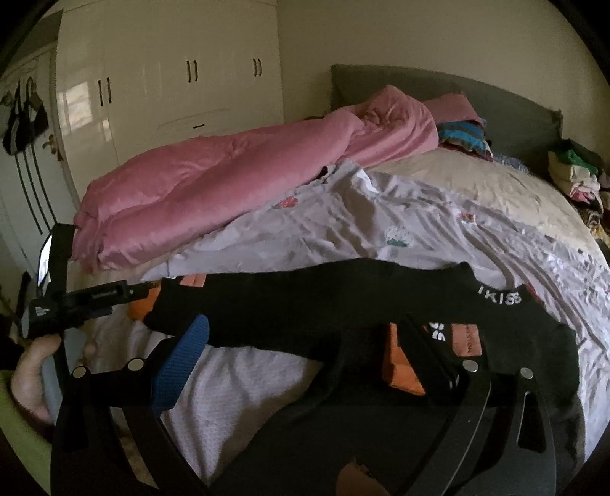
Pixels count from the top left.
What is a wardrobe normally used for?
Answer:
Storing clothes
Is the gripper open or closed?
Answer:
It's open
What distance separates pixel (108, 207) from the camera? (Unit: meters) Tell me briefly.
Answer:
0.366 m or so.
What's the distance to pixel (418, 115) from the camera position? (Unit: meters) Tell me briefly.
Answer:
Somewhere near 1.068 m.
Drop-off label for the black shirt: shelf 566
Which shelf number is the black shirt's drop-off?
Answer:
The black shirt's drop-off is shelf 566.
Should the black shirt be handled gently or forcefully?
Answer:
Gently
